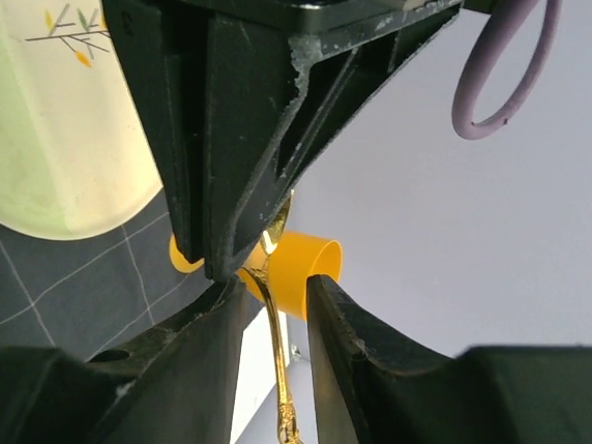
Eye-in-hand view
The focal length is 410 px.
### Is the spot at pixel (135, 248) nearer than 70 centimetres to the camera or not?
Yes

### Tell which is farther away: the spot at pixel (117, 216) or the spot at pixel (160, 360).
The spot at pixel (117, 216)

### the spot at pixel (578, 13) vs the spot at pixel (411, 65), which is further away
The spot at pixel (411, 65)

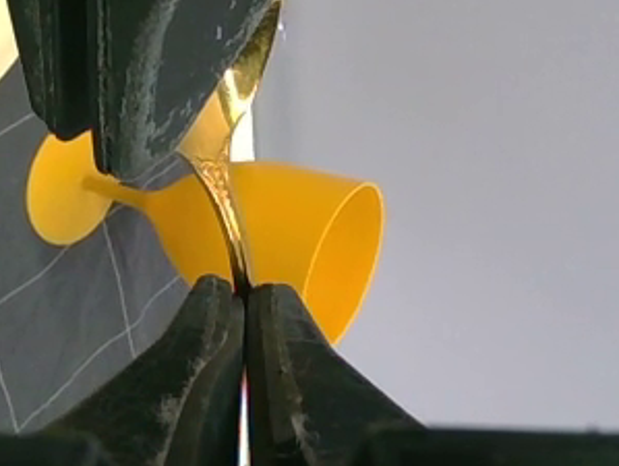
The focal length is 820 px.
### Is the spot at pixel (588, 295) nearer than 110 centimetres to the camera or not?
Yes

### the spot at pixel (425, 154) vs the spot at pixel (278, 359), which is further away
The spot at pixel (425, 154)

